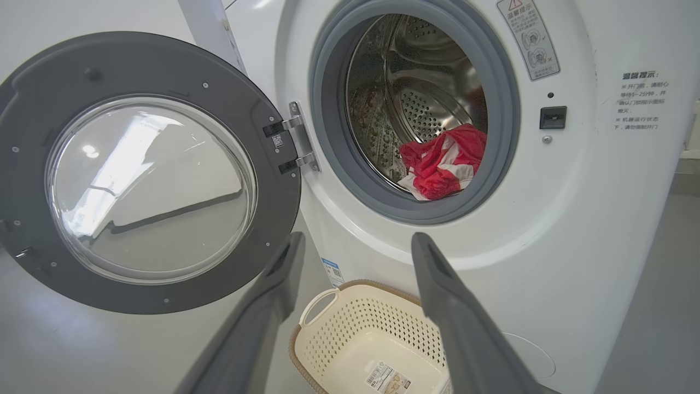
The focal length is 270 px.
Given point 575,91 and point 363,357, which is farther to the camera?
point 363,357

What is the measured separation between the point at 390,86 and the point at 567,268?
519 millimetres

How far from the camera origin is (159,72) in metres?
0.362

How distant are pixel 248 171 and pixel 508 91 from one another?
1.264 ft

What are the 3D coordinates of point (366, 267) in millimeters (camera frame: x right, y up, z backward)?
(39, -149, -574)

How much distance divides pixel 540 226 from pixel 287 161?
39.6cm

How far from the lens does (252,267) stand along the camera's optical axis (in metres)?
0.519

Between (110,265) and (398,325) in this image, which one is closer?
(110,265)

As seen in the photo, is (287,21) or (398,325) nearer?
(287,21)

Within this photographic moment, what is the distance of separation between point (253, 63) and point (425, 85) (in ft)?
1.244

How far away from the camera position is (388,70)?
0.631 meters

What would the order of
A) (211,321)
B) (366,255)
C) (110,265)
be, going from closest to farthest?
(110,265) → (366,255) → (211,321)

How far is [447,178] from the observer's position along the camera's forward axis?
43.6 cm

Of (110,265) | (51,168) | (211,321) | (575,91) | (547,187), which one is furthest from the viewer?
(211,321)

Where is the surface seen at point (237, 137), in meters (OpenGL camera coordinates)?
(-0.179, 0.097, -0.431)

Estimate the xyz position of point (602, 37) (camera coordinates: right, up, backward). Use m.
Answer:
(0.192, 0.121, -0.190)

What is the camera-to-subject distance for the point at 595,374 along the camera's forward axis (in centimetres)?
33.3

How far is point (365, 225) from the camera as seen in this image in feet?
1.724

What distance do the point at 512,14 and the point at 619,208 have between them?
20.0cm

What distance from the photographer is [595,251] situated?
26.5 cm

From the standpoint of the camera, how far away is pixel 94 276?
1.259 ft

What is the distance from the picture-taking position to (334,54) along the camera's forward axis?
39.0cm
